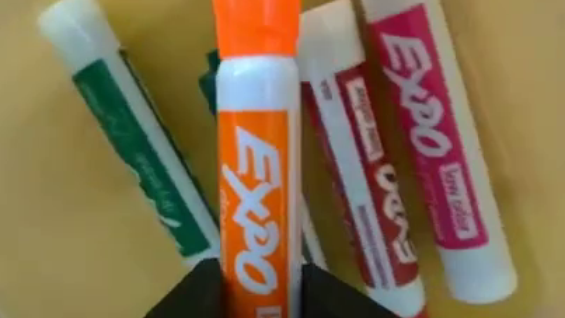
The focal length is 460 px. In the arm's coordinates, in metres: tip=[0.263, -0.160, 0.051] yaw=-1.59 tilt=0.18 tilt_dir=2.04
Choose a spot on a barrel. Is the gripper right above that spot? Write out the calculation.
Barrel: pixel (258, 314)
Going straight down, the gripper lands at: (265, 282)
Gap right in the picture ≈ 0.000 m
Gap up in the picture ≈ 0.005 m (measured in the arm's xy plane; from this camera angle, the point appears below the landing spot)
Picture right, in the arm's axes = (cos(yaw), sin(yaw)) = (cos(-1.59), sin(-1.59)) = (-0.019, -1.000)
Picture up, in the arm's axes = (-sin(yaw), cos(yaw)) = (1.000, -0.019)
Move = gap right × picture right + gap up × picture up = 0.000 × (-0.019, -1.000) + 0.005 × (1.000, -0.019) = (0.005, 0.000) m
New position = tip + move = (0.263, -0.160) + (0.005, 0.000) = (0.268, -0.160) m
Length of the move = √(0.005² + 0.000²) = 0.005 m
Lined up (within 0.02 m)? 0.005 < 0.02, so yes
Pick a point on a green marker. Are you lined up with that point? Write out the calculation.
Green marker: pixel (129, 144)
Going straight down, the gripper lands at: (265, 282)
Gap right in the picture ≈ -0.040 m
Gap up in the picture ≈ 0.024 m
Picture right, in the arm's axes = (cos(yaw), sin(yaw)) = (cos(-1.59), sin(-1.59)) = (-0.019, -1.000)
Picture up, in the arm's axes = (-sin(yaw), cos(yaw)) = (1.000, -0.019)
Move = gap right × picture right + gap up × picture up = -0.040 × (-0.019, -1.000) + 0.024 × (1.000, -0.019) = (0.025, 0.040) m
New position = tip + move = (0.263, -0.160) + (0.025, 0.040) = (0.288, -0.120) m
Length of the move = √(0.025² + 0.040²) = 0.047 m
Lined up (within 0.02 m)? 0.047 ≥ 0.02, so no
